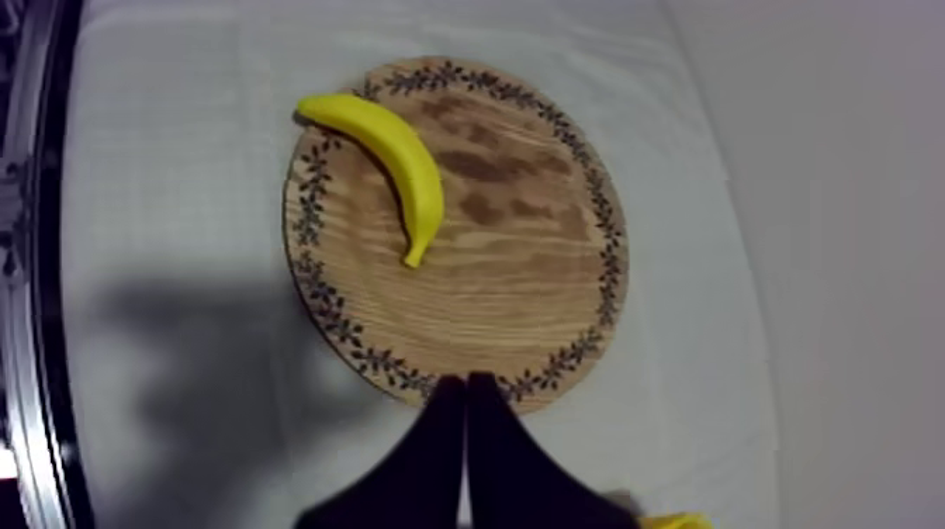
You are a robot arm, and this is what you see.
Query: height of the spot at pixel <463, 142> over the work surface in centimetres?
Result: 0.0 cm.
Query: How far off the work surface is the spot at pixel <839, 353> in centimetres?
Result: 9.1 cm.
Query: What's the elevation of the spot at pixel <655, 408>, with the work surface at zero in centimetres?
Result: 0.0 cm.
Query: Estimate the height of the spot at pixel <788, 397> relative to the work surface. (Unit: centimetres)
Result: 1.7 cm.
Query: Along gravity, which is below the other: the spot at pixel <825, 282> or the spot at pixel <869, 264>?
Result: The spot at pixel <825, 282>.
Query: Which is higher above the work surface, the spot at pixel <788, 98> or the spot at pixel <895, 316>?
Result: The spot at pixel <895, 316>.
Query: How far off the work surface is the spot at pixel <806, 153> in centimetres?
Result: 10.6 cm.
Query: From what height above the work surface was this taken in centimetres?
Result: 37.5 cm.
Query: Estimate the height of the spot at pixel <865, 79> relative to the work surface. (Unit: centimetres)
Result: 20.7 cm.
